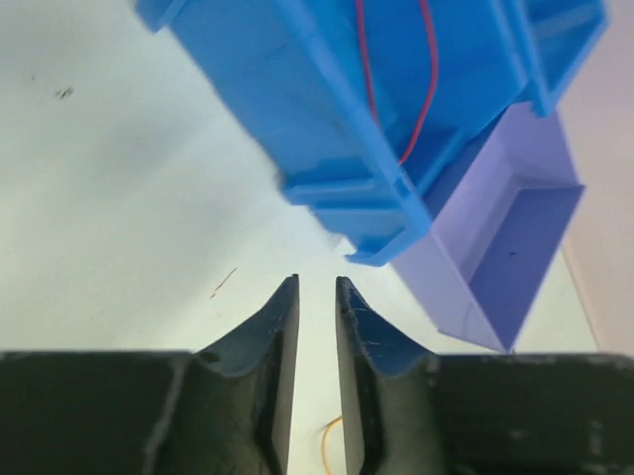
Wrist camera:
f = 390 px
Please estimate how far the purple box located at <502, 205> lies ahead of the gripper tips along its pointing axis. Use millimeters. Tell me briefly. Estimated 242 mm.
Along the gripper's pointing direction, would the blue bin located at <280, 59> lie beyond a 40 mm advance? yes
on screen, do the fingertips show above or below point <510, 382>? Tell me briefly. The fingertips appear above point <510, 382> in the image.
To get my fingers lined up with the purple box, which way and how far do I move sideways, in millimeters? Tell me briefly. Estimate: 220 mm to the right.
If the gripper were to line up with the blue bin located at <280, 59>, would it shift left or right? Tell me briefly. left
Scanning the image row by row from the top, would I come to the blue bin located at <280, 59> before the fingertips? Yes.
